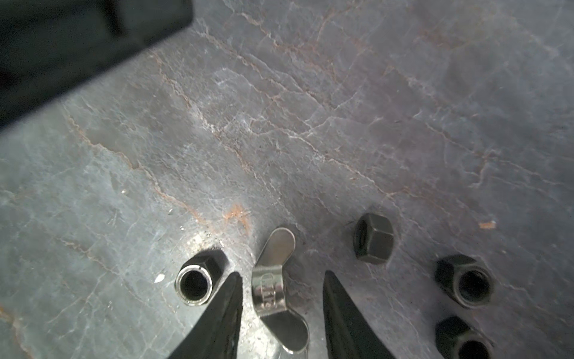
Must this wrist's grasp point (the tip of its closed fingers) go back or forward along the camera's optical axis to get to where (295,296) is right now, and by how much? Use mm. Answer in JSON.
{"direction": "forward", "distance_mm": 21}

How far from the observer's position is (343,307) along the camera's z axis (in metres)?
0.07

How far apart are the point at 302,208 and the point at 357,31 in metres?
0.10

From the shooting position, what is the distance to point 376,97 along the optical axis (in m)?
0.12

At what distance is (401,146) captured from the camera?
0.11m

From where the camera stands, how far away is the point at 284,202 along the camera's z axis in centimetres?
11.7

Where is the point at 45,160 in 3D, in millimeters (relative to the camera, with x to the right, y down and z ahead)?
(-148, -6, 126)

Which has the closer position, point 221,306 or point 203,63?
point 221,306

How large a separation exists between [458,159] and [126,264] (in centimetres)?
20.2

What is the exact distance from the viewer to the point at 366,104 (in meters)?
0.12

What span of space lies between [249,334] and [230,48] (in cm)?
15.9

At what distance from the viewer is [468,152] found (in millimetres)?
112

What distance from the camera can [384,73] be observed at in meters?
0.12

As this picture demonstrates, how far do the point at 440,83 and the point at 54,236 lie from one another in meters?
0.25

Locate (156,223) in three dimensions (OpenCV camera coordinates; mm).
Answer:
(-76, 29, 121)

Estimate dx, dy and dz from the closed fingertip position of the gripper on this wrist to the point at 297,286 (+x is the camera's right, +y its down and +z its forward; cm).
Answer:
(1.0, 1.1, 2.1)

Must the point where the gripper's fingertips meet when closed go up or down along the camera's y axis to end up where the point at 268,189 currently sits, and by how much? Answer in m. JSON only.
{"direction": "up", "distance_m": 0.041}

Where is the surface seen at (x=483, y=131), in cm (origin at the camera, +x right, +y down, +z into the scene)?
(11.2, -2.1, 11.2)

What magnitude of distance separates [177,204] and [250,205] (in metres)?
0.04

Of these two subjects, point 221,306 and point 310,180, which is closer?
point 221,306

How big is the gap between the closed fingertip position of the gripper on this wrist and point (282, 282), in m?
0.009

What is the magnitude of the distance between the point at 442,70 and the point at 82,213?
22.8cm

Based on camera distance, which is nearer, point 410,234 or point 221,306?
point 221,306

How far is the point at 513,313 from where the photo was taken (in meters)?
0.11

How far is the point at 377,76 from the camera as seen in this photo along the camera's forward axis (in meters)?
0.12
